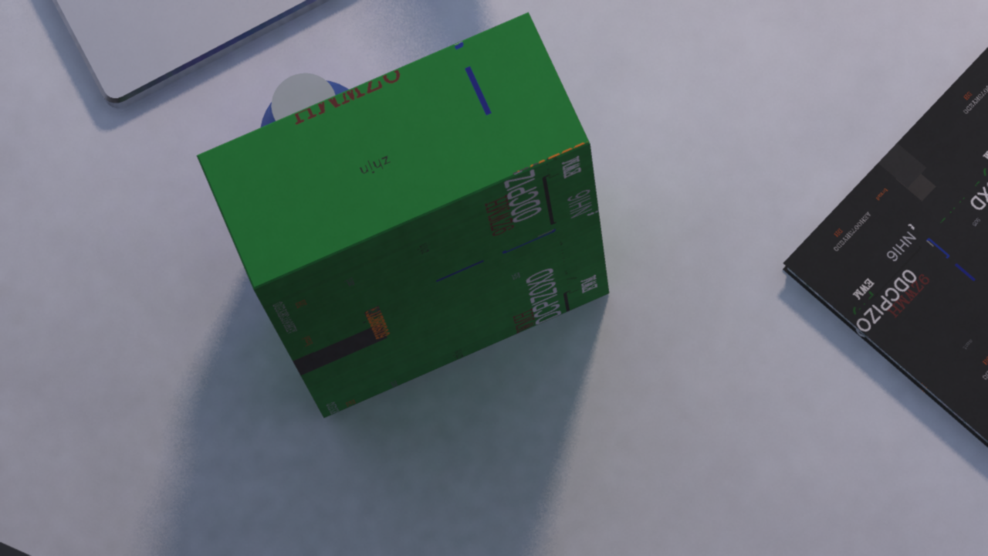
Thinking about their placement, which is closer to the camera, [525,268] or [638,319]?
[525,268]

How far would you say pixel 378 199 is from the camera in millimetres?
1248

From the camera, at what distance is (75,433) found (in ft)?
4.831

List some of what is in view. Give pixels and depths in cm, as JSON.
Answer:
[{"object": "box", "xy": [417, 215], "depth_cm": 124.5}]

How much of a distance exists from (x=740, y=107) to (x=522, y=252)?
196mm

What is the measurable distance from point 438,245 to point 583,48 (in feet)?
0.821

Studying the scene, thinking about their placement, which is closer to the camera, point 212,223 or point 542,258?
point 542,258

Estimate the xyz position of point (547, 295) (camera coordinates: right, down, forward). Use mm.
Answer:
(26, 8, 1430)

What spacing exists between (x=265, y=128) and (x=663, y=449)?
29.7 cm

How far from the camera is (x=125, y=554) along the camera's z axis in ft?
4.770

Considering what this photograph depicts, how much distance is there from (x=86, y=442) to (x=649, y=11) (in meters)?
0.355

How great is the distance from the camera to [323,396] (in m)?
1.429

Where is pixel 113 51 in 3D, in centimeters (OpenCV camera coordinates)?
(-19.3, -11.5, 151.4)

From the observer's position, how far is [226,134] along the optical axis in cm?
151.0

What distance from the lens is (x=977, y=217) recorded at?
1.458 metres

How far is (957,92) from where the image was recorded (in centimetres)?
147.6

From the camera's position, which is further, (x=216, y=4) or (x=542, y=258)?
(x=216, y=4)

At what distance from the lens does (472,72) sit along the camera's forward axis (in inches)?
49.65
